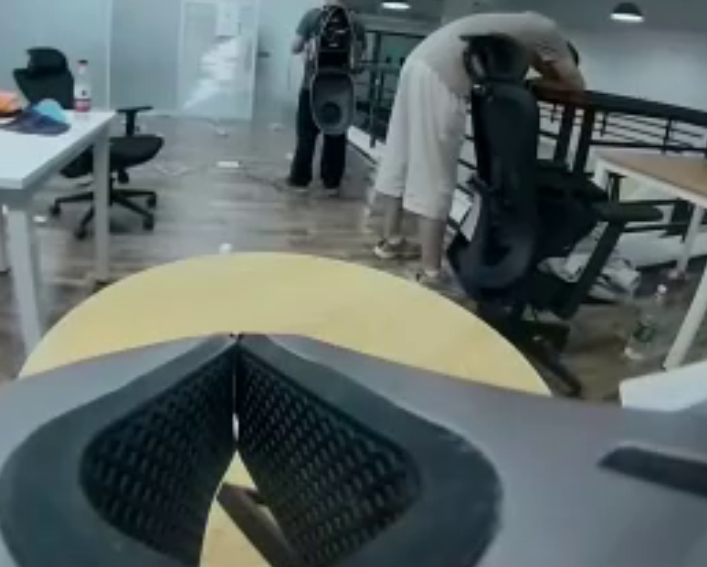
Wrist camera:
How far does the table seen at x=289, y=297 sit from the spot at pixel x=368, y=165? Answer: About 3.67m.
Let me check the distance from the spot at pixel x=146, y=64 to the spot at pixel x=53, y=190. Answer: About 3.48m.
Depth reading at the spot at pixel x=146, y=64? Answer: About 4.70m.
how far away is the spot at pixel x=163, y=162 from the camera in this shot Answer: About 3.28m.
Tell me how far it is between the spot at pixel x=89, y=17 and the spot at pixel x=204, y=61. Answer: About 1.84m.
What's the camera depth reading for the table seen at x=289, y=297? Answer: About 0.64m.
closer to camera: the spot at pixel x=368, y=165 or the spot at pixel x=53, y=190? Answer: The spot at pixel x=53, y=190.
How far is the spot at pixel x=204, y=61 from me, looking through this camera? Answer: About 4.95m.
